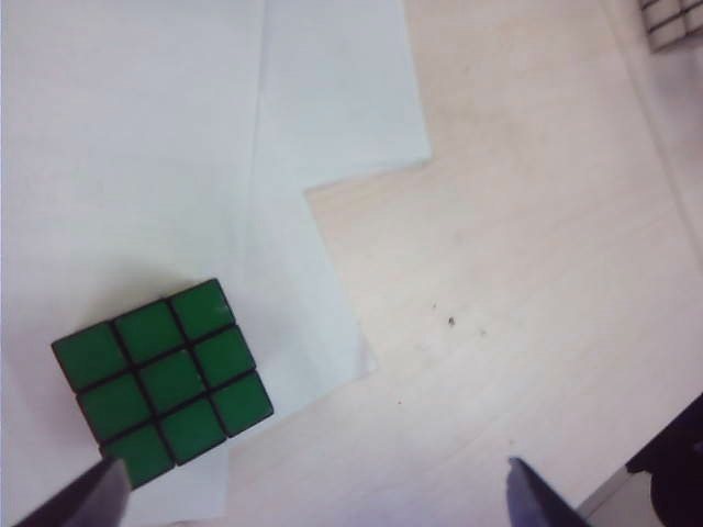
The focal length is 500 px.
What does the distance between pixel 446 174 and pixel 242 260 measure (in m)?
0.13

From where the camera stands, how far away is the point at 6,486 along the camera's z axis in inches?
7.84

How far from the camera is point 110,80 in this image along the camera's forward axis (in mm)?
225

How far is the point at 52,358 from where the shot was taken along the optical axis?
209 millimetres

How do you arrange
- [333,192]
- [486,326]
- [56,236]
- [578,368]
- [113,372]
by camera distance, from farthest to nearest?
1. [578,368]
2. [486,326]
3. [333,192]
4. [56,236]
5. [113,372]

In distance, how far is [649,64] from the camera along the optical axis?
38.4 cm

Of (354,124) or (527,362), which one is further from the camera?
(527,362)

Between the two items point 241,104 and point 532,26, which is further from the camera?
point 532,26

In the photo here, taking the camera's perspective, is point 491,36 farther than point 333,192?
Yes

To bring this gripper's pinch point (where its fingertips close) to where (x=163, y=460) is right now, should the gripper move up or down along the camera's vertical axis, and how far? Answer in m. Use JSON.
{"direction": "down", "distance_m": 0.029}

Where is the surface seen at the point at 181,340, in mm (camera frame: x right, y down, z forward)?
(-63, 27, 177)

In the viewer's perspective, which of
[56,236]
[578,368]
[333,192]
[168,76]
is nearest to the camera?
[56,236]

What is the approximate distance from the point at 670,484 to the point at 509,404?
27.92 inches

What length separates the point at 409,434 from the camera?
275mm

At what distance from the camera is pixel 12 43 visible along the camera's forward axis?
21.1 cm

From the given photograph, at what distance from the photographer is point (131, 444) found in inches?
6.63

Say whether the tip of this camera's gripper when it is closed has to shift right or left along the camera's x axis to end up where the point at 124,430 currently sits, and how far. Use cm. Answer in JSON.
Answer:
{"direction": "left", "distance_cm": 7.0}

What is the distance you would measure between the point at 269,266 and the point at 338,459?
0.346ft

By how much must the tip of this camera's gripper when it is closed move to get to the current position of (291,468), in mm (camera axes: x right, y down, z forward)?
(-25, 63, 152)

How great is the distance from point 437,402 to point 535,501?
0.676 feet

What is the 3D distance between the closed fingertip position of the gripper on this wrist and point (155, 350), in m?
0.10

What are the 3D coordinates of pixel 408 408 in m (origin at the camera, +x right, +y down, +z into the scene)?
(0.026, 0.080, 0.275)

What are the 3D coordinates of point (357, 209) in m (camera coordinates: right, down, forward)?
(-0.002, -0.030, 0.271)

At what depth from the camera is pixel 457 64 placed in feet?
1.01

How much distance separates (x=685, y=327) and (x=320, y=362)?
0.957ft

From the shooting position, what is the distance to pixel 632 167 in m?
0.37

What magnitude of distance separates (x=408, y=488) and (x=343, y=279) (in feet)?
0.39
